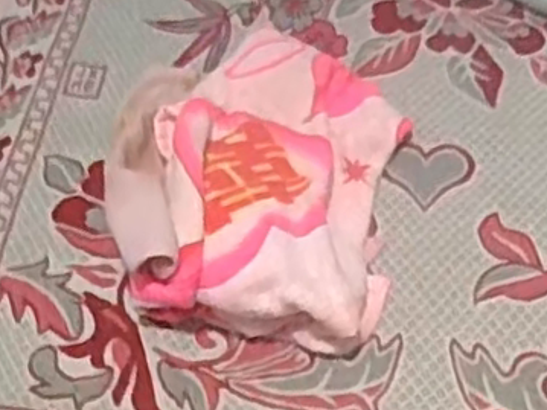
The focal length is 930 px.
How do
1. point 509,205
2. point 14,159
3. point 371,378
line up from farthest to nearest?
point 14,159 > point 509,205 > point 371,378

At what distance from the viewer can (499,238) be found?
2.350 feet

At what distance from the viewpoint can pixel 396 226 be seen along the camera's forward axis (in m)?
0.740

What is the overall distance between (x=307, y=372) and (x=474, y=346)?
12.3 cm

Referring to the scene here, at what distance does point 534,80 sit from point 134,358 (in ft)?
1.361

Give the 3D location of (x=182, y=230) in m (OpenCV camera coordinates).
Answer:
(-0.064, 0.018, 0.656)

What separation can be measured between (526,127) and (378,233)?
161 mm

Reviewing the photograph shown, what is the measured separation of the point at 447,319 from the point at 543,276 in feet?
0.261

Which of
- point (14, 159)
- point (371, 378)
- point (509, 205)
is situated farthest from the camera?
point (14, 159)

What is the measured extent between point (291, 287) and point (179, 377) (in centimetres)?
11.7

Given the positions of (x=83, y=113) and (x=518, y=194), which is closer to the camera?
(x=518, y=194)

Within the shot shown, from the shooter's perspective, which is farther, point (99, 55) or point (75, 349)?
point (99, 55)

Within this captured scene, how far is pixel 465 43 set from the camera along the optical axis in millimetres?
865

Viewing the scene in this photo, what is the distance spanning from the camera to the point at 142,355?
27.42 inches

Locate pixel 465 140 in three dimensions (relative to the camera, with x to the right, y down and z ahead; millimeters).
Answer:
(161, -53, 782)

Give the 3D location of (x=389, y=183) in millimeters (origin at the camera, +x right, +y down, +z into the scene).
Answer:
(95, -17, 766)

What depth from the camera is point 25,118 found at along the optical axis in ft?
2.824

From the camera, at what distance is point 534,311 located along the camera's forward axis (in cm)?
67.5

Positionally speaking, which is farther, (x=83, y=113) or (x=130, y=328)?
(x=83, y=113)

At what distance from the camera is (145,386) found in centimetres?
68.1

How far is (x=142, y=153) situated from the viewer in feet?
2.456

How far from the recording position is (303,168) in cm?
73.9

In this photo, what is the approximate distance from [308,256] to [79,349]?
18.9 cm
